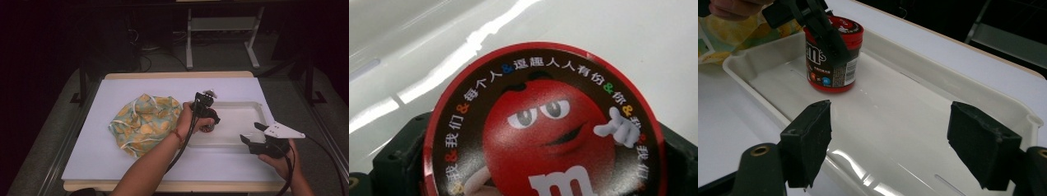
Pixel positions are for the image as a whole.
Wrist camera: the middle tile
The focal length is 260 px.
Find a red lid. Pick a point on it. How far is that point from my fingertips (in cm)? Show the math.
Where the fingertips would meet: pixel (529, 128), depth ~ 11.4 cm
Red lid: pixel (544, 147), depth ~ 6.7 cm
Forward = object depth - fingertip depth = 6.7 - 11.4 = -4.7 cm
Right of the fingertips ~ 0.0 cm
Down from the fingertips ~ 0.2 cm
Distance = sqrt(forward**2 + right**2 + down**2) = sqrt((-4.7)**2 + 0.0**2 + 0.2**2) = 4.7 cm
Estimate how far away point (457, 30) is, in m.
0.159
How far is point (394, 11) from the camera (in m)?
0.140
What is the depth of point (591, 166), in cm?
6.8
